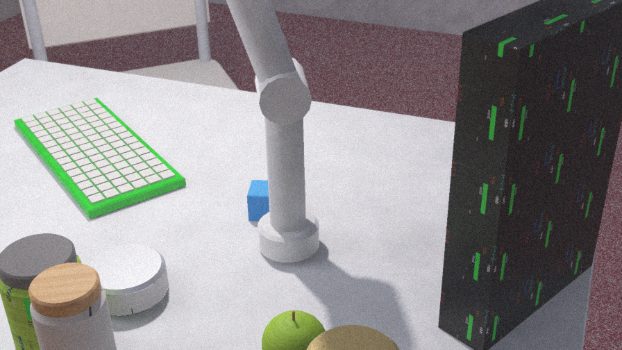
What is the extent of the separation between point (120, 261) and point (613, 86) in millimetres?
518

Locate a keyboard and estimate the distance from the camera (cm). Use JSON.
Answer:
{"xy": [98, 157], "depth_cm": 105.6}

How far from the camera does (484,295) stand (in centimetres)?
71.5

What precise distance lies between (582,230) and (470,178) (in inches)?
7.83

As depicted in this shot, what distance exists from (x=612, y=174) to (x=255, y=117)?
4.950 feet

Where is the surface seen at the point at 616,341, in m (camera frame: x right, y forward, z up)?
(0.669, 1.732, -0.365)

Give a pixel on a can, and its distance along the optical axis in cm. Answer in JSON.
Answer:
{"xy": [131, 278], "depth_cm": 80.3}

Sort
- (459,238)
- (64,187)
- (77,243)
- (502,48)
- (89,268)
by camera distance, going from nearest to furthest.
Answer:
(502,48) → (89,268) → (459,238) → (77,243) → (64,187)

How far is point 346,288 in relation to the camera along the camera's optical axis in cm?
83.7

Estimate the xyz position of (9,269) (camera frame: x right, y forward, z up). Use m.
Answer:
(-0.267, 0.698, -0.084)

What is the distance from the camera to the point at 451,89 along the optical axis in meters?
2.864

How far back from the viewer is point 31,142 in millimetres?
1106

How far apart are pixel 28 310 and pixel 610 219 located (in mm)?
1783

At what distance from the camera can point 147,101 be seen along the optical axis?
1240mm

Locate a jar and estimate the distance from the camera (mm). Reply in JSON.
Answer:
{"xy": [71, 309], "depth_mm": 627}

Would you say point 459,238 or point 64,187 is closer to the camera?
point 459,238

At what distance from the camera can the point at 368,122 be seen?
116.4cm

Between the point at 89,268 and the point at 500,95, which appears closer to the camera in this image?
the point at 500,95

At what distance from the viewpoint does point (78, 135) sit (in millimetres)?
1112

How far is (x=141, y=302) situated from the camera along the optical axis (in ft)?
2.625
